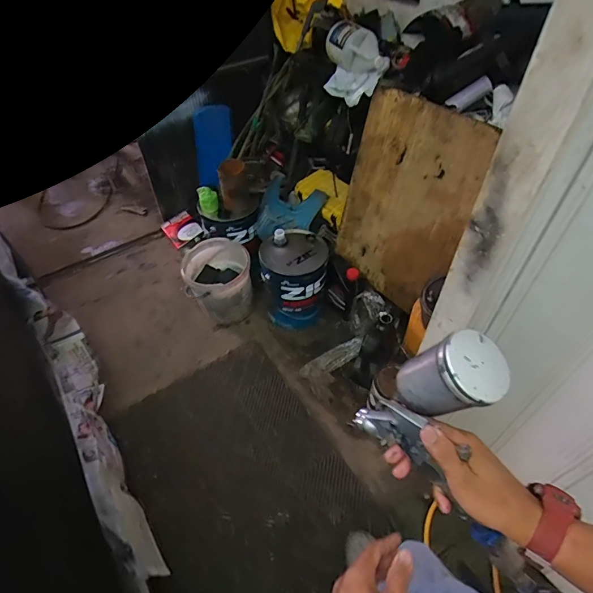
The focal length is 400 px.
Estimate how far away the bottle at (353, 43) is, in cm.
149.6
